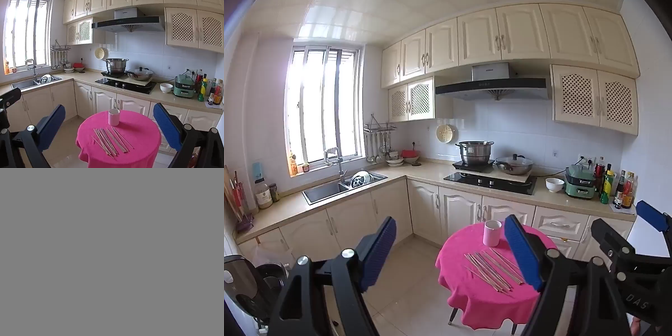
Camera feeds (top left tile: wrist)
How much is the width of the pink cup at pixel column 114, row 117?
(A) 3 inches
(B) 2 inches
A

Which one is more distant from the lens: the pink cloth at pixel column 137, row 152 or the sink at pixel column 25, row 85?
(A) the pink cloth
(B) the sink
B

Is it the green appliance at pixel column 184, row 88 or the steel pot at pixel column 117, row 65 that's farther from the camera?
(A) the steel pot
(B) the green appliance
A

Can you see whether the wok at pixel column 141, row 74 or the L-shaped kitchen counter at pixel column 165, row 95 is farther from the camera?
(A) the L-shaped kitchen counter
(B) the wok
B

